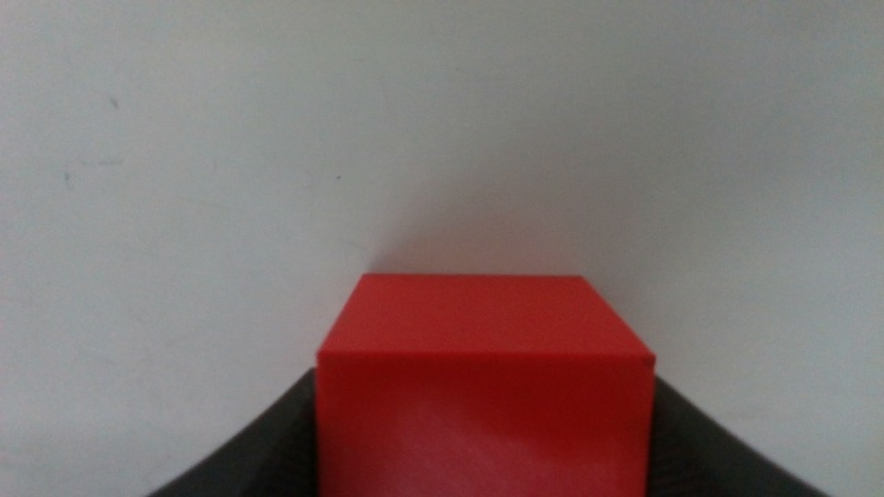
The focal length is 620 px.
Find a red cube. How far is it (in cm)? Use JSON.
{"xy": [486, 370], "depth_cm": 9.3}
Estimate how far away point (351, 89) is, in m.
0.13
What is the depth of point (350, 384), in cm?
9.2
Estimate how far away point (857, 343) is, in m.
0.14
